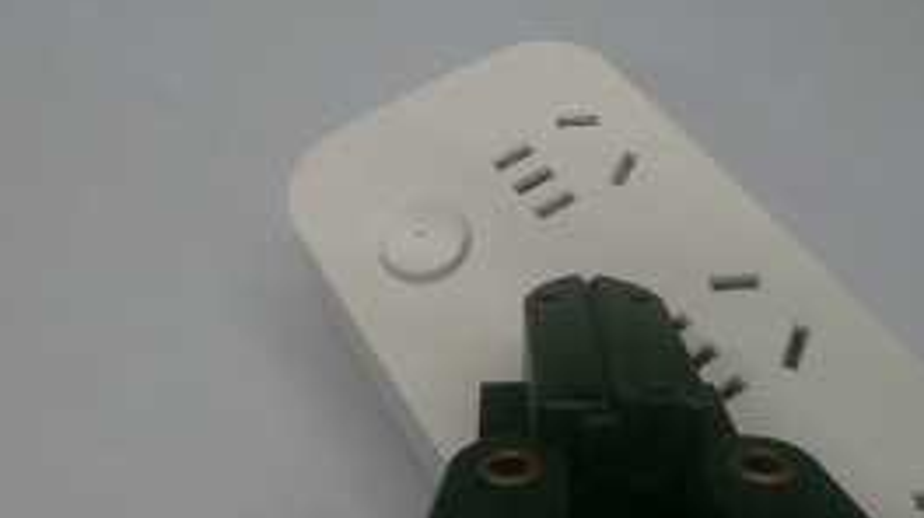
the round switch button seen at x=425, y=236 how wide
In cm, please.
1.4 centimetres
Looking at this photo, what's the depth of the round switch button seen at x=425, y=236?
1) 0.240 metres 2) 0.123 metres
2
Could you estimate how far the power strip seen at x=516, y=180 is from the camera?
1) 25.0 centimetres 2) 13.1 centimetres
2
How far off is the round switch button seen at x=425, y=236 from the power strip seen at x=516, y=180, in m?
0.019 metres
